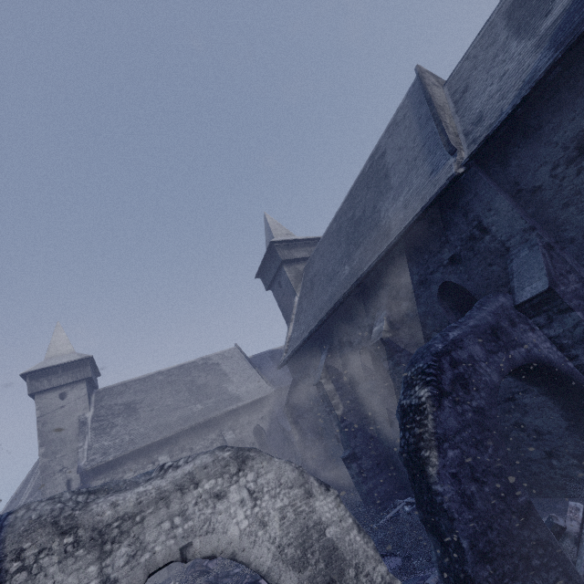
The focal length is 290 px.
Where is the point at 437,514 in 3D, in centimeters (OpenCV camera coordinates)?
(203, 309, 407)

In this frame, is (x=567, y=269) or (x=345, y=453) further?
(x=345, y=453)

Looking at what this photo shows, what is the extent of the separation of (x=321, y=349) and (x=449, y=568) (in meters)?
9.94

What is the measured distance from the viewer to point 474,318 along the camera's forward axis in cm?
598

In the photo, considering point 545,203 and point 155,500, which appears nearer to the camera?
point 155,500

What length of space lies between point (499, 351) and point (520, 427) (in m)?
3.01

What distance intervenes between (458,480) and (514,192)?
6089mm

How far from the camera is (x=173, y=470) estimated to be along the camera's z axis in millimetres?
4418

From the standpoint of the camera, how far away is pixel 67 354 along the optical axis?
23.7 meters

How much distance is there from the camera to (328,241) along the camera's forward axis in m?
17.0

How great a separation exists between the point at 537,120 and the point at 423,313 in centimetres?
510

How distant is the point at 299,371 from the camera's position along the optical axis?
632 inches

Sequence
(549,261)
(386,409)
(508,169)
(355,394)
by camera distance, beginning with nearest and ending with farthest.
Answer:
(549,261) < (508,169) < (386,409) < (355,394)

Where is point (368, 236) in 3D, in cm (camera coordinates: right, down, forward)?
(289, -210, 1109)

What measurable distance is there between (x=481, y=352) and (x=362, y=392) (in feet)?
23.2

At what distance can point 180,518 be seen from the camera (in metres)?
3.96

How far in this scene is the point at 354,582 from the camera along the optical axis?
405cm

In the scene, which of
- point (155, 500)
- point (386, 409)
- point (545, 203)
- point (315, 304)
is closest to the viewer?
point (155, 500)

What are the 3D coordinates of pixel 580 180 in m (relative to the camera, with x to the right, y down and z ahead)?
(5.58, -2.16, 5.64)

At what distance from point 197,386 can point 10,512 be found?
21634mm

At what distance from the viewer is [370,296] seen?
411 inches

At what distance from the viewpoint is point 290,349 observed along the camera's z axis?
53.2ft

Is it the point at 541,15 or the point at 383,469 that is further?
the point at 383,469
